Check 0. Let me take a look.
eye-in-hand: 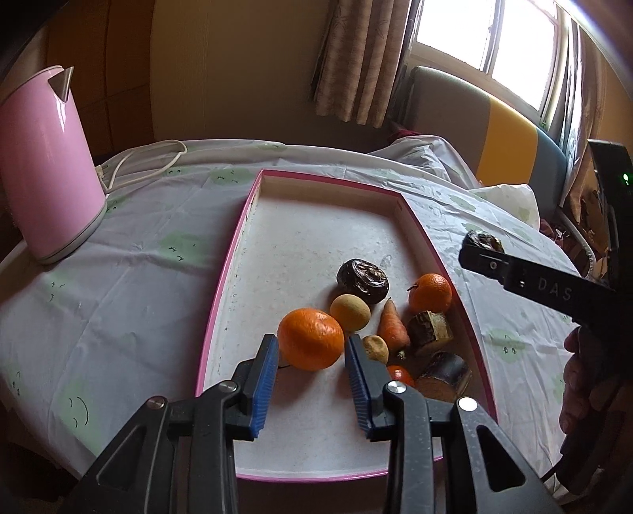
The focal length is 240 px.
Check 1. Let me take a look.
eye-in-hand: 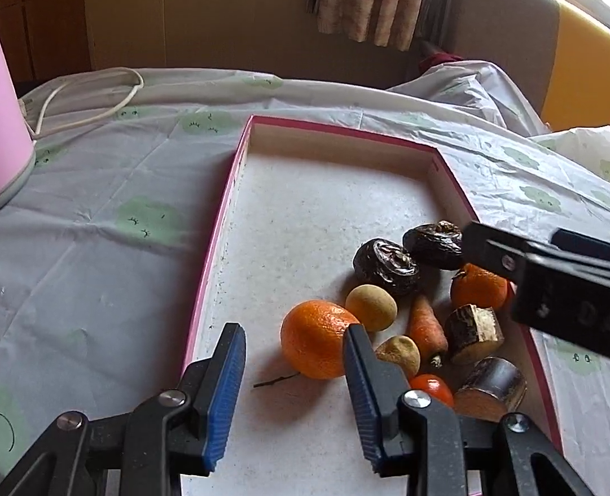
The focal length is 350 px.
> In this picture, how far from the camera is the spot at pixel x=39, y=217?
8.7 inches
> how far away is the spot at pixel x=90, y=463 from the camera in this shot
2.3 inches
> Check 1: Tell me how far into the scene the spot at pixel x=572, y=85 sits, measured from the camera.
32.4 inches
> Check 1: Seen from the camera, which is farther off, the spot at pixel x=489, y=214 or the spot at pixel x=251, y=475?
The spot at pixel x=489, y=214
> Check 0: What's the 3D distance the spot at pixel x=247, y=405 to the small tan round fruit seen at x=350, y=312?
4.2 inches
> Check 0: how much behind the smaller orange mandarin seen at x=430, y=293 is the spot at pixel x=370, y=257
2.5 inches
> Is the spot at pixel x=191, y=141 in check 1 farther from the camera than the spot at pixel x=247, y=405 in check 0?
Yes
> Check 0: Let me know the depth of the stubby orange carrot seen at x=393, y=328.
6.4 inches
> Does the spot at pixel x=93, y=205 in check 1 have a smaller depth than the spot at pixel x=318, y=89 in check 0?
Yes
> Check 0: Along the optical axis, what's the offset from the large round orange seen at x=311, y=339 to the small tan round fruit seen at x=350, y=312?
1.3 inches
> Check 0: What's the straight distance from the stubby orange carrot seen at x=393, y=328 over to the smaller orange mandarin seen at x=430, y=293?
1.8 inches
